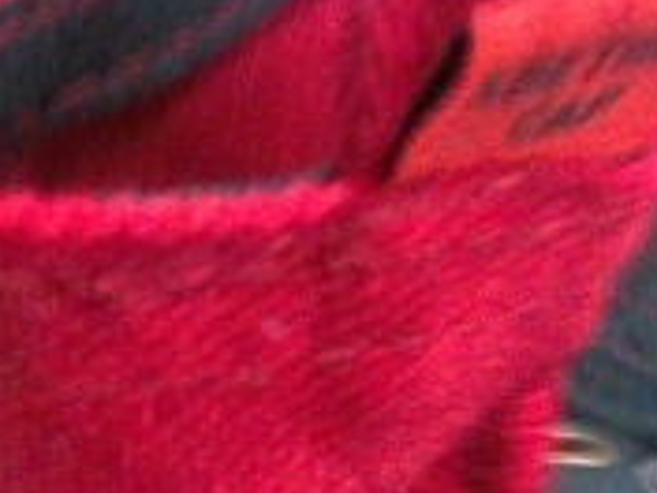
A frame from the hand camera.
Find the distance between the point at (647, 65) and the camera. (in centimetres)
5.4 centimeters

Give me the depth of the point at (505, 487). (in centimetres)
7.0 centimeters

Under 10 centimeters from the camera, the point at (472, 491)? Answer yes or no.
yes

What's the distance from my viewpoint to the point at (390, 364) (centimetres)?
5.5 centimeters

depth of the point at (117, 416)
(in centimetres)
4.9 centimeters

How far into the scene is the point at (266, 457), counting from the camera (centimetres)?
5.4 centimeters

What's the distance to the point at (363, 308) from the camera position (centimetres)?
5.3 centimeters

